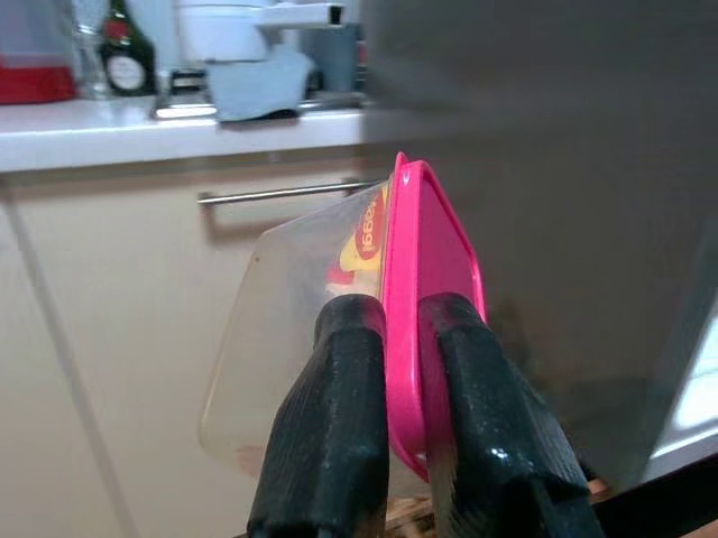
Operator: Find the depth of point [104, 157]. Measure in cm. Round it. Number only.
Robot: 48
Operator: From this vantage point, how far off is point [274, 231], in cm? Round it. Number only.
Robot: 20
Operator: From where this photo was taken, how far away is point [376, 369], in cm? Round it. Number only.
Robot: 7
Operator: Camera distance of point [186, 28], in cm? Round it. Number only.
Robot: 77
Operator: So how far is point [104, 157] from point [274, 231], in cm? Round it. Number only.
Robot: 38
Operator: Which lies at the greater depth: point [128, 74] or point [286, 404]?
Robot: point [128, 74]
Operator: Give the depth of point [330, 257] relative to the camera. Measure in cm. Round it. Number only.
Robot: 15
